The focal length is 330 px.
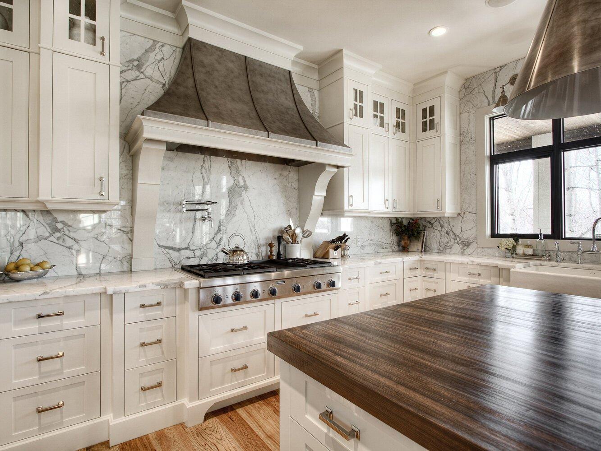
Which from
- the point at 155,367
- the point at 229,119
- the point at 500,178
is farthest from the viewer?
the point at 500,178

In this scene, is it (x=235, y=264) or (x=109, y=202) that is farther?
(x=235, y=264)

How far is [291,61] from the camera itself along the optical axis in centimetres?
344

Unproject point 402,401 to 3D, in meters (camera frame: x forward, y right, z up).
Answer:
(0.63, 0.19, -0.33)

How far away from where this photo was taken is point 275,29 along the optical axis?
9.73ft

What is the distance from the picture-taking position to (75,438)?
1904 millimetres

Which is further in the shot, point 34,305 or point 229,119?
point 229,119

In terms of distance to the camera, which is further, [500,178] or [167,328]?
[500,178]

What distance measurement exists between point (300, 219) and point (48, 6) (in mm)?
2491

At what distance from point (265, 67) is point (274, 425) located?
9.62 ft

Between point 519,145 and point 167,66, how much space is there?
3679 mm

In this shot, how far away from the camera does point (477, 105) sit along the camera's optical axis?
393 centimetres

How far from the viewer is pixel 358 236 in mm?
4088

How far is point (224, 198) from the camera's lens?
301 cm

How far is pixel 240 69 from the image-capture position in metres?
2.90

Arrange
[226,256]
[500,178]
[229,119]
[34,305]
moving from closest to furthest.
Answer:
[34,305] → [229,119] → [226,256] → [500,178]

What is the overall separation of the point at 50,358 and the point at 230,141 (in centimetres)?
174

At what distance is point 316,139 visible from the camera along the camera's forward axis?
9.63ft

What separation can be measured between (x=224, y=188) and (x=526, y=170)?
10.6 feet

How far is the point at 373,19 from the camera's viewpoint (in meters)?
2.84

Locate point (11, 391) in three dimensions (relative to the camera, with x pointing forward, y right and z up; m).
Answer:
(1.74, -1.54, -0.89)

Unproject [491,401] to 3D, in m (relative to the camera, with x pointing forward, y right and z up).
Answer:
(0.62, 0.35, -0.33)

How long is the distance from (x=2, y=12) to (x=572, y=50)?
9.28 ft
